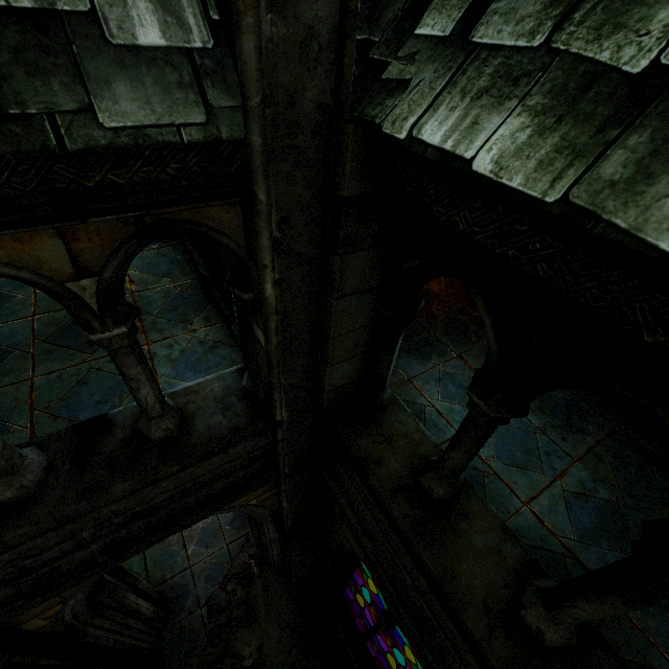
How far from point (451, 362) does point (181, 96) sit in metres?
4.57

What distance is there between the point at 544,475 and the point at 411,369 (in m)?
1.98

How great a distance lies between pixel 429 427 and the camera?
4.17m

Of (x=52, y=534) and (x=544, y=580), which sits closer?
(x=544, y=580)

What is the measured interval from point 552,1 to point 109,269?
2.19m

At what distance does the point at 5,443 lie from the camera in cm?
228

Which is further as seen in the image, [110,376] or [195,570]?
[195,570]

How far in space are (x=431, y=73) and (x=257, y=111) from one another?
742mm

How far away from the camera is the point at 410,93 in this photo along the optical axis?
143 centimetres

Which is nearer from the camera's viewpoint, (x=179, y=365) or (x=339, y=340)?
(x=339, y=340)

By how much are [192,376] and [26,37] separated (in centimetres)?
385

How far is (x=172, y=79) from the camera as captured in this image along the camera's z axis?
1324mm

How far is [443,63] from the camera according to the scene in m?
1.38

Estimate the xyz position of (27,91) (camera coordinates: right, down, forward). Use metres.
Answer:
(-1.04, -0.82, 1.13)

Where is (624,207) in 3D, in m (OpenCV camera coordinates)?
(0.76, -0.33, 0.88)

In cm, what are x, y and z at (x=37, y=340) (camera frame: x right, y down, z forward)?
(-426, 8, 479)

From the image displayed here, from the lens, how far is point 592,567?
3.16 meters

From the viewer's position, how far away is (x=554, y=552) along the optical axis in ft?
10.6

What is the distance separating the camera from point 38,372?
173 inches

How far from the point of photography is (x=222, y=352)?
488 centimetres

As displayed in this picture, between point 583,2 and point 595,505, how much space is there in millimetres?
4319

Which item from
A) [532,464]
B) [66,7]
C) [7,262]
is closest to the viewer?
[66,7]

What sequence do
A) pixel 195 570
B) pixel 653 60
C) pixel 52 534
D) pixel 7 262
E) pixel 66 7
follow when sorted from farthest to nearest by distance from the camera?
pixel 195 570
pixel 52 534
pixel 7 262
pixel 66 7
pixel 653 60
